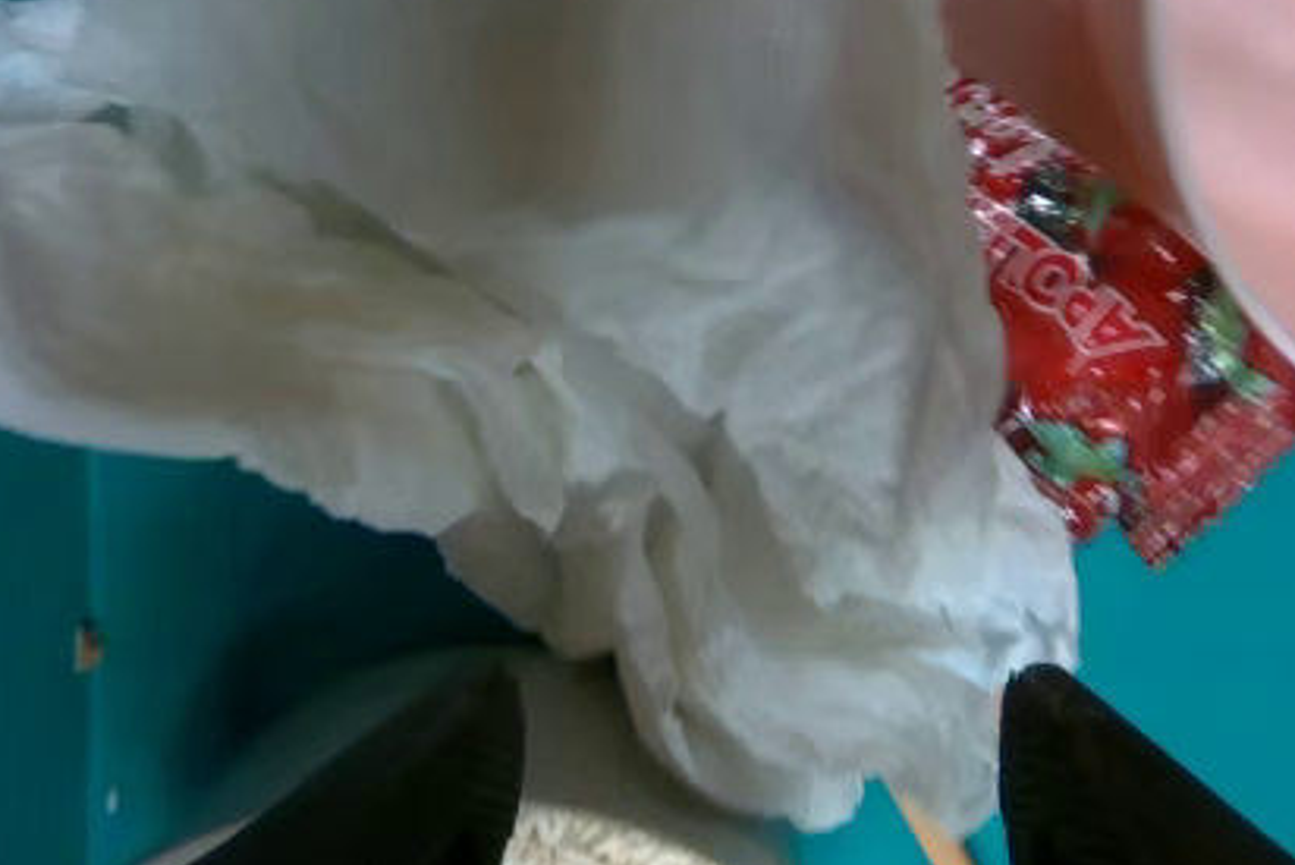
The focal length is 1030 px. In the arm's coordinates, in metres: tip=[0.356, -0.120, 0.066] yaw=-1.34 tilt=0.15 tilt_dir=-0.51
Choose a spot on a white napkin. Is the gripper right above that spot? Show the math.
White napkin: at (438, 202)
Where the gripper would land: (735, 549)
Gap right in the image ~ -0.031 m
Gap up in the image ~ 0.041 m
Image right, in the arm's axes = (cos(yaw), sin(yaw)) = (cos(-1.34), sin(-1.34)) = (0.229, -0.973)
Image up, in the arm's axes = (-sin(yaw), cos(yaw)) = (0.973, 0.229)
Move = gap right * image right + gap up * image up = -0.031 * (0.229, -0.973) + 0.041 * (0.973, 0.229) = (0.033, 0.040) m
Goal = tip + move = (0.356, -0.120) + (0.033, 0.040) = (0.389, -0.080) m
Distance to move = sqrt(0.033**2 + 0.040**2) = 0.052 m
Lined up (within 0.02 m)? 0.052 >= 0.02, so no
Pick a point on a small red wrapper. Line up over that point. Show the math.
Small red wrapper: at (1158, 407)
Where the gripper would land: (735, 549)
Gap right in the image ~ 0.051 m
Gap up in the image ~ 0.017 m
Image right, in the arm's axes = (cos(yaw), sin(yaw)) = (cos(-1.34), sin(-1.34)) = (0.229, -0.973)
Image up, in the arm's axes = (-sin(yaw), cos(yaw)) = (0.973, 0.229)
Move = gap right * image right + gap up * image up = 0.051 * (0.229, -0.973) + 0.017 * (0.973, 0.229) = (0.028, -0.046) m
Goal = tip + move = (0.356, -0.120) + (0.028, -0.046) = (0.384, -0.166) m
Distance to move = sqrt(0.028**2 + (-0.046)**2) = 0.054 m
Lined up to begin with (within 0.02 m)? 0.054 >= 0.02, so no
